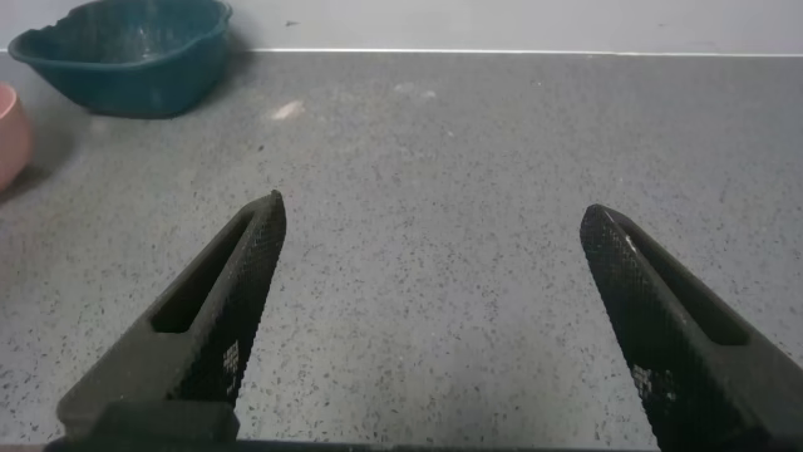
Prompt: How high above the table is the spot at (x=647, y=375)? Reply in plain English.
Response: The spot at (x=647, y=375) is 16.8 centimeters above the table.

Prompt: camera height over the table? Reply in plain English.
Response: The lens's height over the table is 25.3 centimeters.

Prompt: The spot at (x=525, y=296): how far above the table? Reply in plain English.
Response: The spot at (x=525, y=296) is 0.0 centimeters above the table.

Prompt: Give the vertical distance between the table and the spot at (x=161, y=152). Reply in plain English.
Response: Measured up from the table, the spot at (x=161, y=152) is at 0.0 centimeters.

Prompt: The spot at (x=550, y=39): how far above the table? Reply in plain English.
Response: The spot at (x=550, y=39) is 2.0 centimeters above the table.

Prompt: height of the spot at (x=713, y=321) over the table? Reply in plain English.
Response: Relative to the table, the height of the spot at (x=713, y=321) is 18.3 centimeters.

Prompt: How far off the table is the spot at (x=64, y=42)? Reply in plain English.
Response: Relative to the table, the height of the spot at (x=64, y=42) is 6.3 centimeters.

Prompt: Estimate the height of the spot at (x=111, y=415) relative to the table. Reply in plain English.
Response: Relative to the table, the height of the spot at (x=111, y=415) is 19.2 centimeters.

